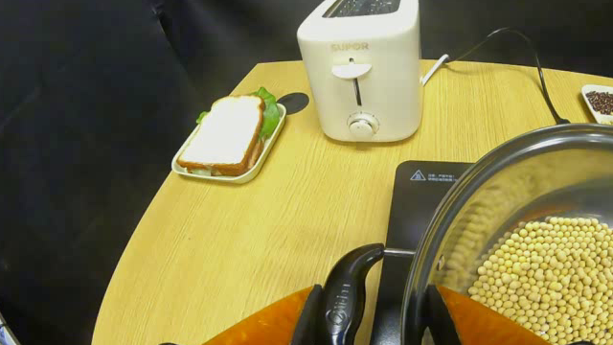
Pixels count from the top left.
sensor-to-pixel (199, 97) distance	70.8 centimetres.
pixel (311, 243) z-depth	27.9 centimetres.
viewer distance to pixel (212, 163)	33.9 centimetres.
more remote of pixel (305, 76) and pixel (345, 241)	Pixel (305, 76).
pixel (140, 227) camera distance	34.7 centimetres.
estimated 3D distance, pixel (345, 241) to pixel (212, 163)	17.7 centimetres.
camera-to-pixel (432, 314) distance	10.5 centimetres.
